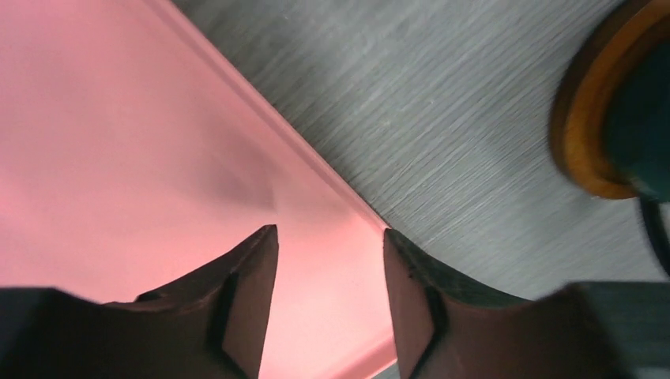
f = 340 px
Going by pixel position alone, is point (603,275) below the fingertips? Yes.
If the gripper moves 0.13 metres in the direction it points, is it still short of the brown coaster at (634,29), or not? No
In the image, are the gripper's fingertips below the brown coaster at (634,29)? Yes.
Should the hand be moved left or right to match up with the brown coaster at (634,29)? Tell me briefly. For alignment with the brown coaster at (634,29), the direction of travel is right.
